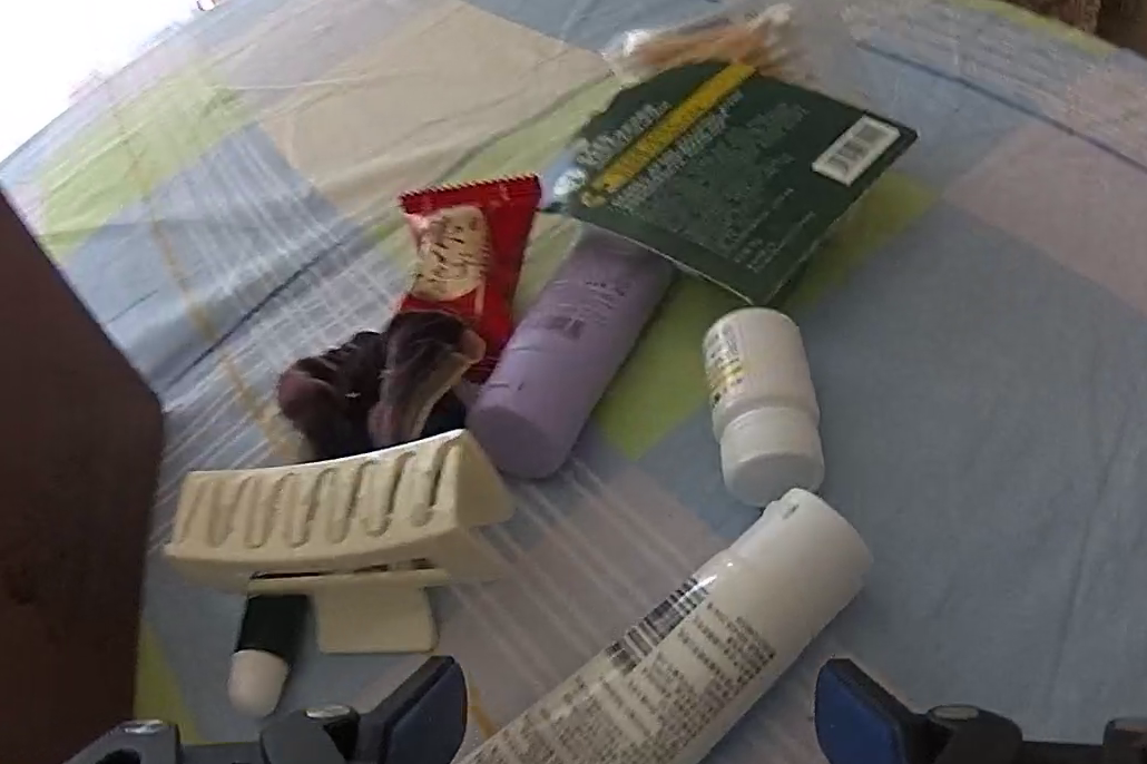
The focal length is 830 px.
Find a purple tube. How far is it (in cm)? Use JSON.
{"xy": [567, 346], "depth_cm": 22.7}
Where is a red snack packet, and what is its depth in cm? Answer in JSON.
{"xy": [468, 232], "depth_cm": 25.8}
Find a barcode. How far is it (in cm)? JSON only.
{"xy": [864, 140], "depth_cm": 24.4}
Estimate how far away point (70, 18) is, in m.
1.419
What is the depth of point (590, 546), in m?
0.220
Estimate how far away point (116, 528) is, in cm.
23.4
